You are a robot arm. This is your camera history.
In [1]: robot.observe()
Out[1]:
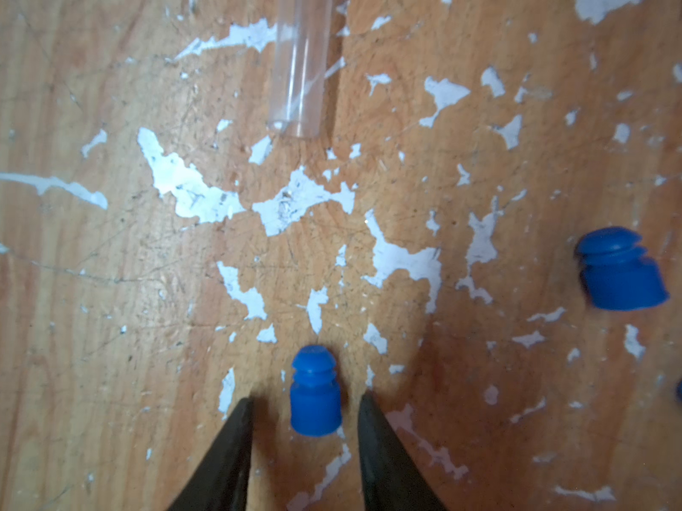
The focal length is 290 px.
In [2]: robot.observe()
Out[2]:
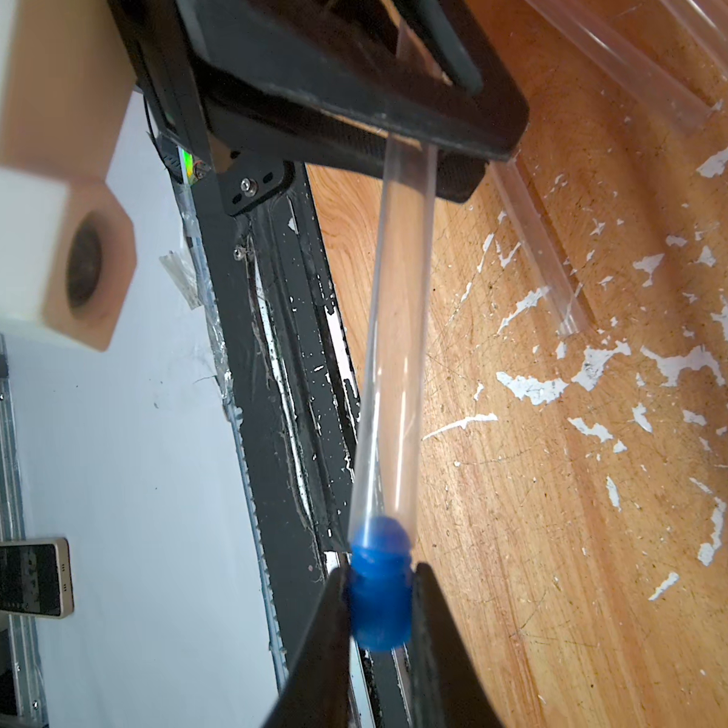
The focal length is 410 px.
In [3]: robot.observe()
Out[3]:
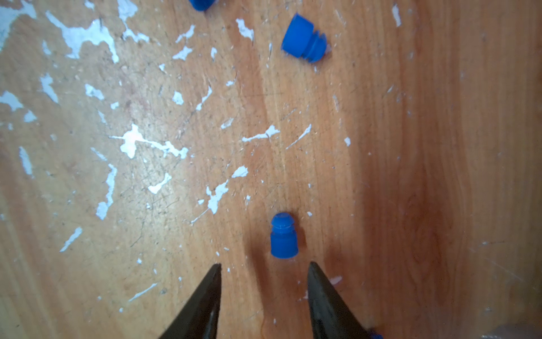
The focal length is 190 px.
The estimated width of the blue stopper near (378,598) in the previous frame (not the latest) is 1.3cm.
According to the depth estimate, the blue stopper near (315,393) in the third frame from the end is 8.5cm from the camera.
